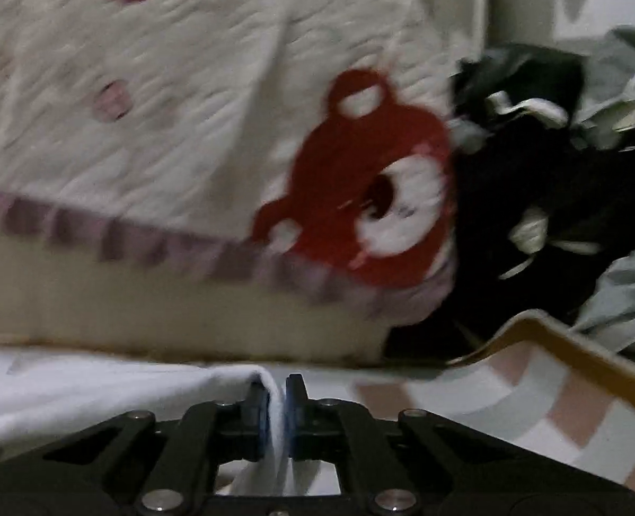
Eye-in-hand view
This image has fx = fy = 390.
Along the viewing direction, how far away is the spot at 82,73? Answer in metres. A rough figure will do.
around 0.31 metres
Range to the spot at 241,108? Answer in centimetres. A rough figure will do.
around 36 centimetres
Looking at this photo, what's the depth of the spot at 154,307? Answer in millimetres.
around 404 millimetres
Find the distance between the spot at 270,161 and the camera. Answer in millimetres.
around 376 millimetres
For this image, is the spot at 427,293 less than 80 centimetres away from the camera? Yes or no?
yes
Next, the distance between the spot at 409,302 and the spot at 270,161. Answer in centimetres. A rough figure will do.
around 20 centimetres
